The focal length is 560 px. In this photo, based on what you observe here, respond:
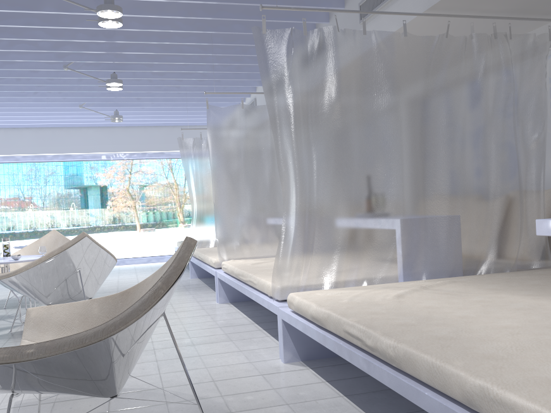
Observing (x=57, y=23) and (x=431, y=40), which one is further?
(x=57, y=23)

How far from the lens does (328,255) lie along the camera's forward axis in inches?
126

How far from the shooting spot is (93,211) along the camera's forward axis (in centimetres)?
1145

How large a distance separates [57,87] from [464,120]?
5.32 meters

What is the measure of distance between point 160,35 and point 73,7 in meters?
1.00

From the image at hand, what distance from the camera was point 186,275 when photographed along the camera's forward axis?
7.77 metres

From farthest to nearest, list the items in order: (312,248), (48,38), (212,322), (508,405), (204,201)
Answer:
(204,201)
(48,38)
(212,322)
(312,248)
(508,405)

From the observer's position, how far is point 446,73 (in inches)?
135

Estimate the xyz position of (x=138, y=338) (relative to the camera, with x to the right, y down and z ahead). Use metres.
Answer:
(-0.47, 0.45, 1.91)

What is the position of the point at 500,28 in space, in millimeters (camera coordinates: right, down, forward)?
(1535, -1215, 3851)

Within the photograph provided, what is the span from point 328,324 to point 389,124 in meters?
1.41

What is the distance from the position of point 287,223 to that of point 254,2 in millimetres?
2085

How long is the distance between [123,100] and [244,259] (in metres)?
3.87

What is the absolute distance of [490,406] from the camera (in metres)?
1.33

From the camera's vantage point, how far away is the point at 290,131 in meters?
3.12

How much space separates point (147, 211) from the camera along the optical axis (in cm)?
1172

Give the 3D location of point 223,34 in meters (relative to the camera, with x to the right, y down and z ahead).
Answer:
(-0.50, -1.65, 5.40)

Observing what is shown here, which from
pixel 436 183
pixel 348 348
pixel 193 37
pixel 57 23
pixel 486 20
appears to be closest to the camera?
pixel 348 348

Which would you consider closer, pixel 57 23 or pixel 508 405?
pixel 508 405

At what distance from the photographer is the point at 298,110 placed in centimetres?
314

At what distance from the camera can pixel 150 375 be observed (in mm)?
2970

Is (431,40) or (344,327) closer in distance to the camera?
(344,327)

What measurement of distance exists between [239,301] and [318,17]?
2.65m
